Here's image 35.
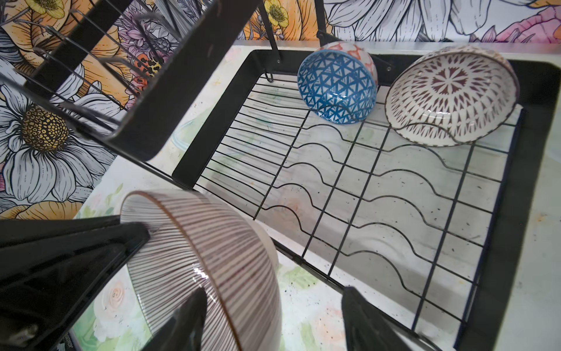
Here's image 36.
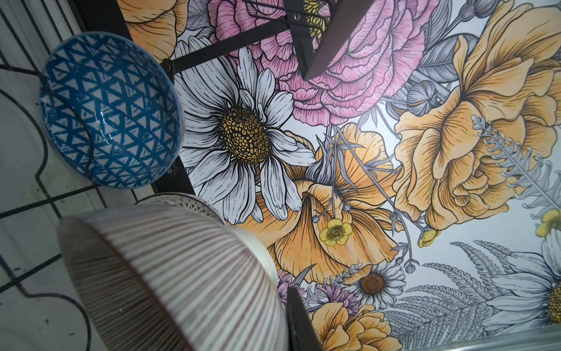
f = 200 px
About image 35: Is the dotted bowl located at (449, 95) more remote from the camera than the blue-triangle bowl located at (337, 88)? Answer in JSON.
{"answer": false}
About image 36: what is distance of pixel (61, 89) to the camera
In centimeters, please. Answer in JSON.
{"answer_cm": 16.8}
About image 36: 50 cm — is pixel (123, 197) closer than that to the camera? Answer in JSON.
{"answer": true}
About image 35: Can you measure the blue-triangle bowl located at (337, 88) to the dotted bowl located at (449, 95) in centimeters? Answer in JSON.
{"answer_cm": 14.4}
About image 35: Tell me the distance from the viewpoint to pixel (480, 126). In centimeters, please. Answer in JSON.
{"answer_cm": 22.3}
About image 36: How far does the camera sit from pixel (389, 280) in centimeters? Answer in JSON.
{"answer_cm": 42.6}
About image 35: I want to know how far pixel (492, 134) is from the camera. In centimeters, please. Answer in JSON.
{"answer_cm": 23.0}
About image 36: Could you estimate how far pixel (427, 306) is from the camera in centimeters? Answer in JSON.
{"answer_cm": 44.0}
